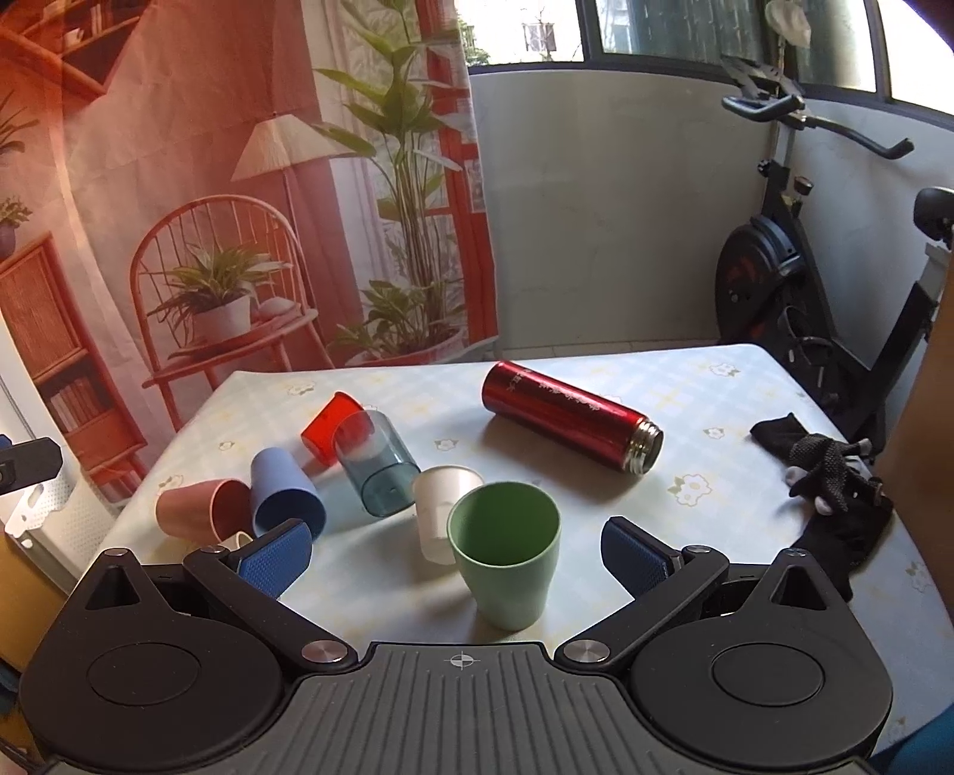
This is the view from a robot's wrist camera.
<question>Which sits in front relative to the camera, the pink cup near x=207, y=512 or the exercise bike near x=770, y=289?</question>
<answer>pink cup</answer>
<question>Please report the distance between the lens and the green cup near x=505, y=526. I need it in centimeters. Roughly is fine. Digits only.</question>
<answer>30</answer>
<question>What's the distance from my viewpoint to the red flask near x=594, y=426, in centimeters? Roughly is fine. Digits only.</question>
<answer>41</answer>
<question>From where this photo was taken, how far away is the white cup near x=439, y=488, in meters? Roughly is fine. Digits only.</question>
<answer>0.36</answer>
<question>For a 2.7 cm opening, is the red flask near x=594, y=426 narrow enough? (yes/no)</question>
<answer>no</answer>
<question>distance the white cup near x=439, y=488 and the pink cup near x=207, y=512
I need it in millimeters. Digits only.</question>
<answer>216</answer>
